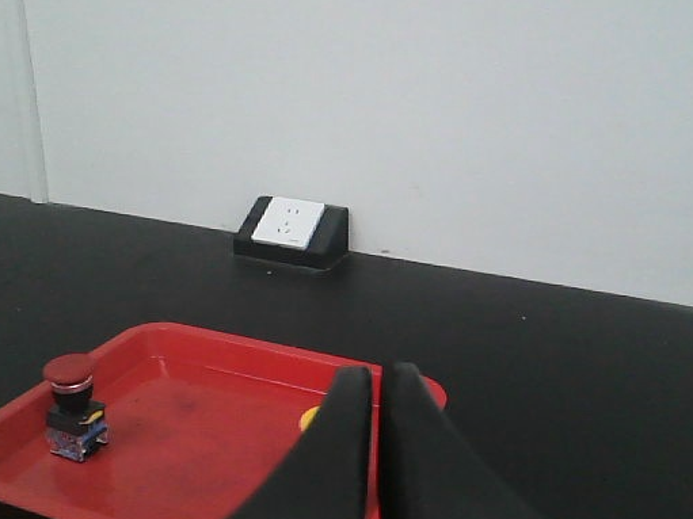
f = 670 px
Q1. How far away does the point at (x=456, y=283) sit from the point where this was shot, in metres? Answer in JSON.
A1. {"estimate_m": 0.873}

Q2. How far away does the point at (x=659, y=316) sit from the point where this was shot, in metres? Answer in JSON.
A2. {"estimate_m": 0.778}

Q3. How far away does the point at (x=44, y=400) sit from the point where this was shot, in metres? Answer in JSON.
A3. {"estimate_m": 0.555}

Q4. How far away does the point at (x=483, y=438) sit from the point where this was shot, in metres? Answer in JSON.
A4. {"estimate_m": 0.584}

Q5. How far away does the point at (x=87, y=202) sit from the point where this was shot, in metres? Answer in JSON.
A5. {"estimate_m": 1.167}

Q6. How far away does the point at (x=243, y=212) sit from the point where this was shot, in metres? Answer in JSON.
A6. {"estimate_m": 1.056}

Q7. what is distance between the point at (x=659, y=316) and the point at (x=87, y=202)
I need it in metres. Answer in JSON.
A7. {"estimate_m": 0.910}

